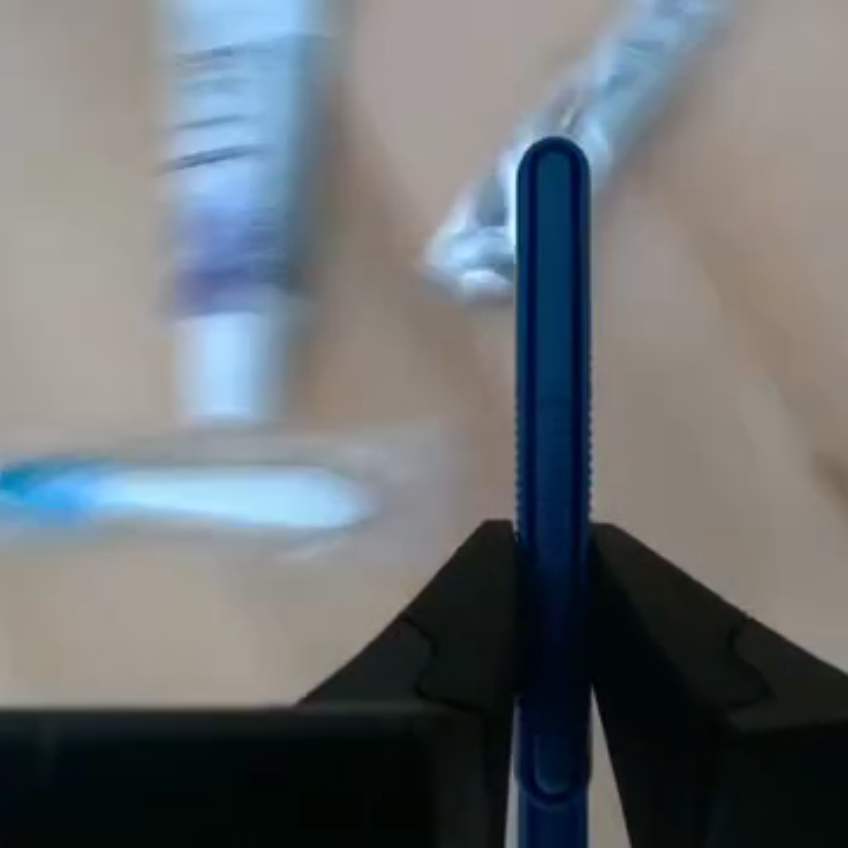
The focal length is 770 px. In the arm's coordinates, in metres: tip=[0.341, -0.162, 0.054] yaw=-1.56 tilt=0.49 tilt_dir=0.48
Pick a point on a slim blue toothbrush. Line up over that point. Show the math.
Slim blue toothbrush: pixel (550, 354)
Going straight down, the gripper lands at: (552, 563)
Gap right in the image ≈ 0.003 m
Gap up in the image ≈ 0.027 m
Image right, in the arm's axes = (cos(yaw), sin(yaw)) = (cos(-1.56), sin(-1.56)) = (0.011, -1.000)
Image up, in the arm's axes = (-sin(yaw), cos(yaw)) = (1.000, 0.011)
Move = gap right · image right + gap up · image up = 0.003 · (0.011, -1.000) + 0.027 · (1.000, 0.011) = (0.027, -0.003) m
Goal = tip + move = (0.341, -0.162) + (0.027, -0.003) = (0.368, -0.165) m
Length of the move = √(0.027² + (-0.003)²) = 0.027 m
Already lined up (within 0.02 m)? 0.027 ≥ 0.02, so no
